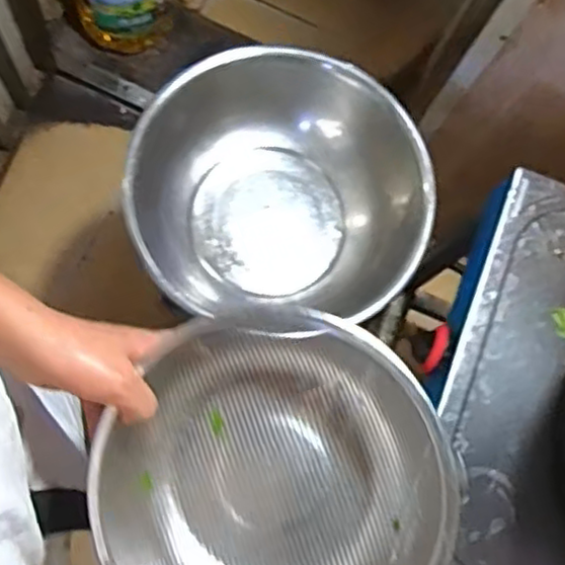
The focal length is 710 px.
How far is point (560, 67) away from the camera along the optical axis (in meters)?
0.84

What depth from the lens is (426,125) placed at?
1.03 meters

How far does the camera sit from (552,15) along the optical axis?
0.77 m

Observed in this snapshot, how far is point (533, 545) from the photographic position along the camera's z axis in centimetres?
72.6

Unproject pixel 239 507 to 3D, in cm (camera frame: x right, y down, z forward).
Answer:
(-3.2, 16.2, 51.0)

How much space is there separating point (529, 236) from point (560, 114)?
0.24 m

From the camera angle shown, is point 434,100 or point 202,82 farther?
point 434,100

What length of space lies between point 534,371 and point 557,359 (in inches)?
1.07

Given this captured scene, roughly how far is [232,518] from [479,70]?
639mm

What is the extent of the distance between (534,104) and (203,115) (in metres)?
0.41

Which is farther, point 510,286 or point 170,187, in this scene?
point 170,187

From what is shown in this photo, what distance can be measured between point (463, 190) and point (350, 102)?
1.038 feet

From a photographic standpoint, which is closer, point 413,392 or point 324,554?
point 413,392

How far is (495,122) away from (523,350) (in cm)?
37.3

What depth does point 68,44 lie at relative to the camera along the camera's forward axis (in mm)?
1434

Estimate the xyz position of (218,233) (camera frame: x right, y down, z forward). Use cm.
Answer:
(-8.4, -6.3, 90.3)

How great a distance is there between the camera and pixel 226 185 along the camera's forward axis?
3.035 feet

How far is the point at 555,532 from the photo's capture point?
731mm

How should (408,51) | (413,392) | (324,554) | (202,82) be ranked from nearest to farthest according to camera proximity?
(413,392), (324,554), (202,82), (408,51)

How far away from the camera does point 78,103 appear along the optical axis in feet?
4.55

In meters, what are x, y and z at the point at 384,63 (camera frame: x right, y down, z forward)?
(0.212, -0.465, 1.520)

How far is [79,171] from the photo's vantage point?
1.31m

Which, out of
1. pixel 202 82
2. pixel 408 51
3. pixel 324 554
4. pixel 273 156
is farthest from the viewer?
pixel 408 51
